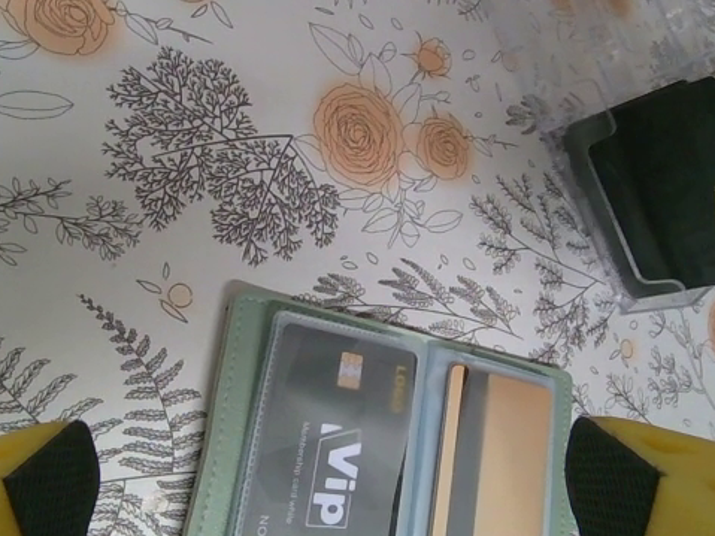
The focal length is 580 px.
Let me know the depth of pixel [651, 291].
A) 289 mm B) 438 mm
A
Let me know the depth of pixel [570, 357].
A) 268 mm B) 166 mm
A
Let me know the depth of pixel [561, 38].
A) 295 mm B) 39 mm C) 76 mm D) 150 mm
A
